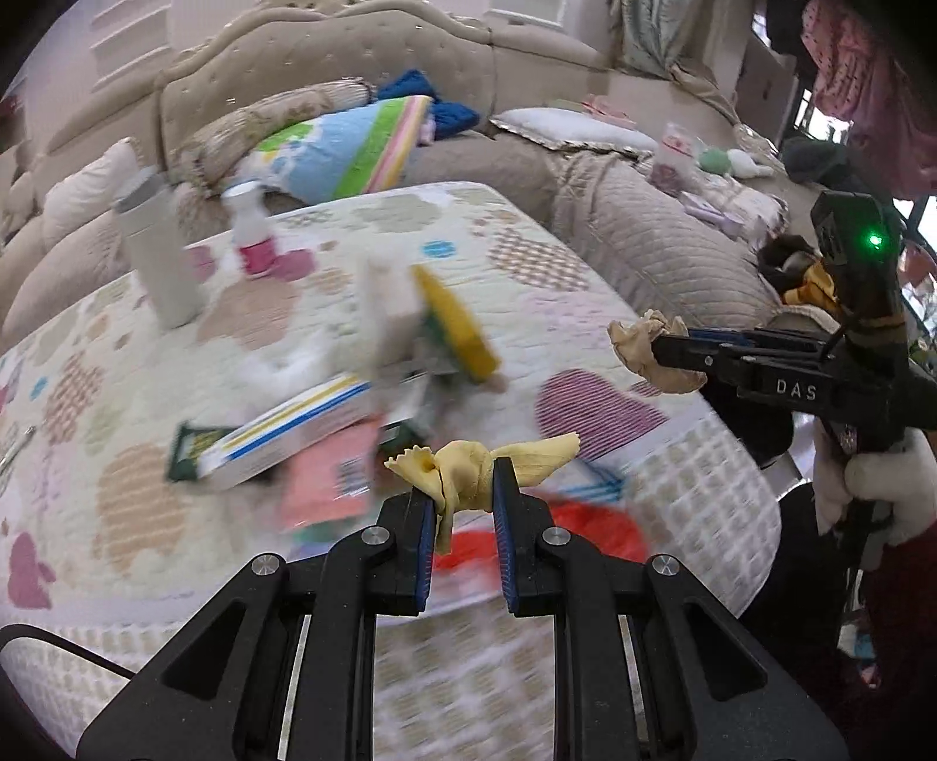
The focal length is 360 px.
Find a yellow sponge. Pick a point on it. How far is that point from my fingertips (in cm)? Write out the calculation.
Where the fingertips would meet: pixel (463, 477), depth: about 13.1 cm
Yellow sponge: pixel (454, 321), depth: about 24.4 cm
Ahead = object depth - fingertip depth = 24.4 - 13.1 = 11.3 cm
Right of the fingertips: about -0.6 cm
Down from the fingertips: about -7.7 cm
Straight-line distance = sqrt(ahead^2 + right^2 + down^2) = sqrt(11.3^2 + (-0.6)^2 + (-7.7)^2) = 13.7 cm
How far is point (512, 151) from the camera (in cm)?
107.1
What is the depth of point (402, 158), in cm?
87.5
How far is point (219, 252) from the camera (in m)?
0.391
